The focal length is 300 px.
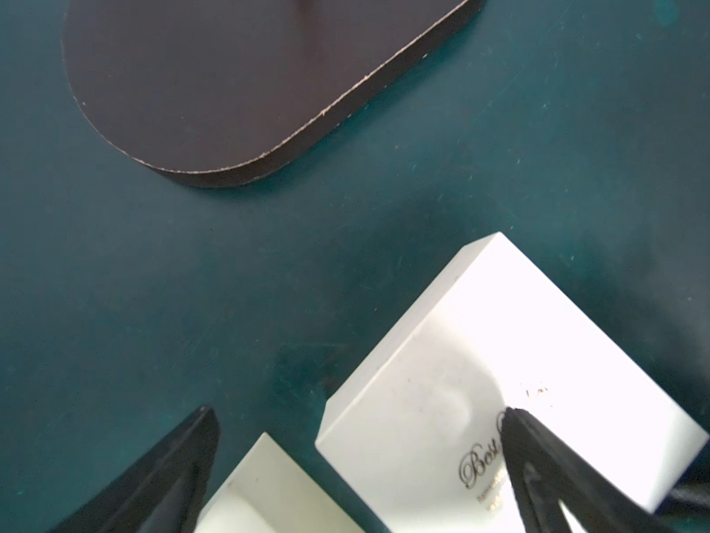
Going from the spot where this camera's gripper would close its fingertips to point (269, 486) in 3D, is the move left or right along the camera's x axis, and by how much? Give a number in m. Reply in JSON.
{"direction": "left", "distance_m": 0.033}

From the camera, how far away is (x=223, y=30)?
4.91 inches

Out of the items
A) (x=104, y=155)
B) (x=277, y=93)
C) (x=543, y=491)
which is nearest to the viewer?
(x=543, y=491)

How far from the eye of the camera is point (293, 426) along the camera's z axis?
0.433 feet

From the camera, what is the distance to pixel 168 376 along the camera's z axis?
5.35 inches

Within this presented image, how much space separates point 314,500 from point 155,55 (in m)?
0.183

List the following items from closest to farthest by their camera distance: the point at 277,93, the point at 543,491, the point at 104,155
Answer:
the point at 543,491
the point at 277,93
the point at 104,155

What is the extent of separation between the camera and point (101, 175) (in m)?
0.143

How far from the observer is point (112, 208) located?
0.142 meters

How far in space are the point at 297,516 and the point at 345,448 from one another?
34 millimetres

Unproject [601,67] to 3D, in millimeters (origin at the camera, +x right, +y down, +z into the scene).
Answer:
(119, -90, 138)

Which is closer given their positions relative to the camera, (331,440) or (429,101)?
(331,440)

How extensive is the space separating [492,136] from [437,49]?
0.048 metres

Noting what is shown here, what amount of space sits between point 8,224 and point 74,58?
0.258 ft

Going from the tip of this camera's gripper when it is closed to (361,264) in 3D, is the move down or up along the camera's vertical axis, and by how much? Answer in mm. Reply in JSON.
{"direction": "up", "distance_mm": 49}

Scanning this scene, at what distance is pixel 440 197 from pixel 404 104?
0.046m

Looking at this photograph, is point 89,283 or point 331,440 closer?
point 331,440

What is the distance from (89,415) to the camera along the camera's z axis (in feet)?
0.446

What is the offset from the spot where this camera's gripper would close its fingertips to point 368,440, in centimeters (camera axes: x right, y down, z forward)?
(0.2, 0.4, 0.1)

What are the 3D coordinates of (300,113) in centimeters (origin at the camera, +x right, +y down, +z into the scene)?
(-2.2, -5.8, 12.1)

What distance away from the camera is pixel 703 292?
0.426ft

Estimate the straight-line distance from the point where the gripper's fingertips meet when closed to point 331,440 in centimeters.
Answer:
1.1

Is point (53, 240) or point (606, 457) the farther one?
point (53, 240)

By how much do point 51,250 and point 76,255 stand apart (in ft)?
0.040

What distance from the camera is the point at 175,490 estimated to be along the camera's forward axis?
0.274ft

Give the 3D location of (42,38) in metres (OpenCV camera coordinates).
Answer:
(-0.155, -0.106, 0.149)

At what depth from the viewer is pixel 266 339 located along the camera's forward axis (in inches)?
5.32
